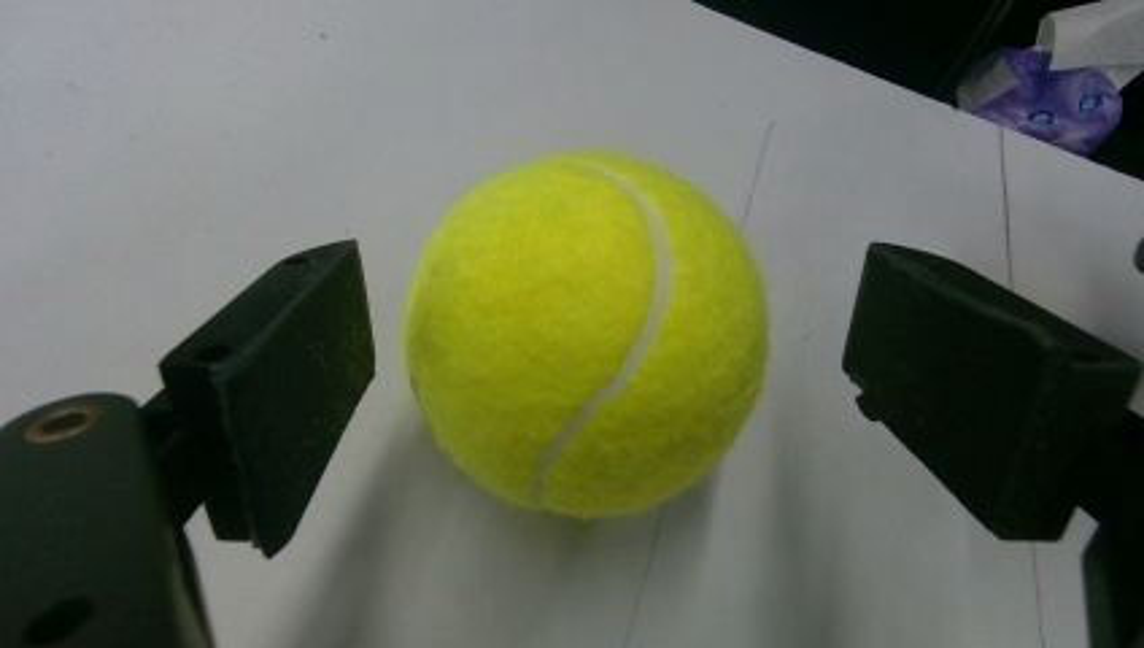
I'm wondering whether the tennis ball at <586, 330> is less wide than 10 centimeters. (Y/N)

Y

